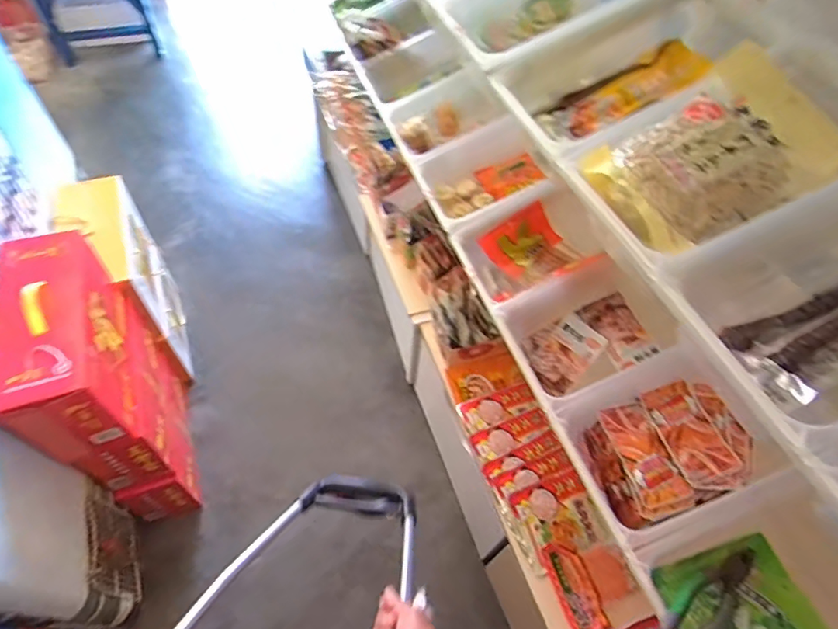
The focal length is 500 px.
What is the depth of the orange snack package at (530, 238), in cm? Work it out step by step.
Edge pixels: (519, 211), (565, 270)
Real size ~ 15.1 cm
Apparent size = sqrt((565 - 519)**2 + (270 - 211)**2) = 75 px
Distance = focal length * real size / apparent size = 500 * 15.1 / 75 = 100.7 cm
